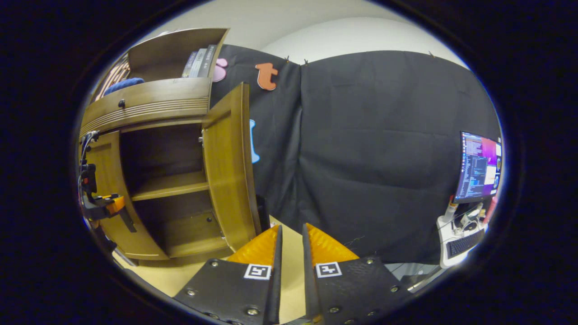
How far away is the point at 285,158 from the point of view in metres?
1.046

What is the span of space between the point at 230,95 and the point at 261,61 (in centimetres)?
103.0

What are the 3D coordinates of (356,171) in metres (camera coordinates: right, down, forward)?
(0.384, 0.033, 0.765)

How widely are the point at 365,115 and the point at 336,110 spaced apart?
205mm

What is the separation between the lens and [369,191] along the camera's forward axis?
719 mm

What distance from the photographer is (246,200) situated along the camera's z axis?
6.73 inches

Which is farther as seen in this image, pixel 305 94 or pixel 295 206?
pixel 295 206

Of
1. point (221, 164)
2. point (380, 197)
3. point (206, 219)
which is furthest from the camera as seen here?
point (380, 197)

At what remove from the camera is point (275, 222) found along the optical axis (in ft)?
2.278

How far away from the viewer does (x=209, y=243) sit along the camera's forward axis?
39.7 cm

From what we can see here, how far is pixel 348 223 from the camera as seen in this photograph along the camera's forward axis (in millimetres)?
813

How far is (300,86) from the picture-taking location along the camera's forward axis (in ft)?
3.347

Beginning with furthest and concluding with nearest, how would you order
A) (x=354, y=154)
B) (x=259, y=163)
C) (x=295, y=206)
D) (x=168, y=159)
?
(x=295, y=206)
(x=259, y=163)
(x=354, y=154)
(x=168, y=159)

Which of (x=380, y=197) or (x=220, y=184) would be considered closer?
(x=220, y=184)

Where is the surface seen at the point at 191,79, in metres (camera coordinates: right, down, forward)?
(-0.286, -0.286, 0.271)

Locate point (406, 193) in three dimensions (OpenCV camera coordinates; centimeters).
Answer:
(60.6, 16.4, 56.0)

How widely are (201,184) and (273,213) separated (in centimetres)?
78.0

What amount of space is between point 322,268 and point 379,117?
830 millimetres

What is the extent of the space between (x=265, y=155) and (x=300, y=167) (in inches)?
11.83

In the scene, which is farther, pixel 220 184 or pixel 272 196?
pixel 272 196

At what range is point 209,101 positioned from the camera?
1.050ft

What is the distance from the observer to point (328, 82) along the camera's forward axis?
84.1cm

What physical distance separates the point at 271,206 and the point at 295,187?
0.875ft
